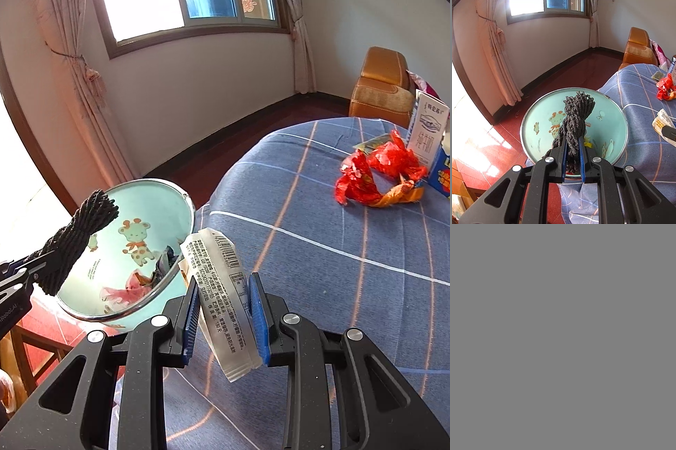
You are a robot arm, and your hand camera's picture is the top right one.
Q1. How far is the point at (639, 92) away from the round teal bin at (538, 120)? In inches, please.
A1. Looks like 11.4 in.

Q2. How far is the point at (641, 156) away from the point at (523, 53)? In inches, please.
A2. Looks like 48.5 in.

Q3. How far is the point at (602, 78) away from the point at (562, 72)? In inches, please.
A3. Looks like 24.4 in.

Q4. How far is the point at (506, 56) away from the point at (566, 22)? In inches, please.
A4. Looks like 44.9 in.

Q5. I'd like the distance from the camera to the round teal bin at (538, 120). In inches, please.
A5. 10.7 in, roughly.

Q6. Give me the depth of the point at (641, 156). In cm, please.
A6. About 15.2 cm from the camera.

